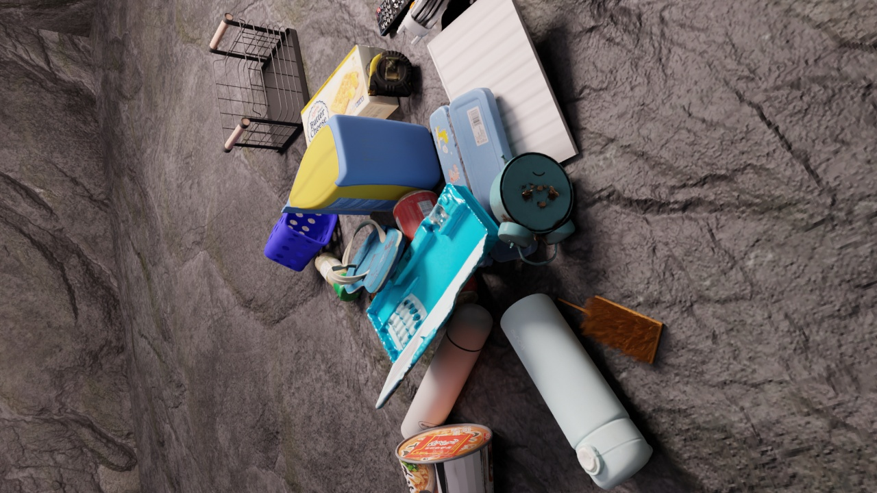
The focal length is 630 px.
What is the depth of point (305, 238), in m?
1.076
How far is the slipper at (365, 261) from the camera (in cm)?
89.4
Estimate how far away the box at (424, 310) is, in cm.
73.6
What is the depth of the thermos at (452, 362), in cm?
83.4
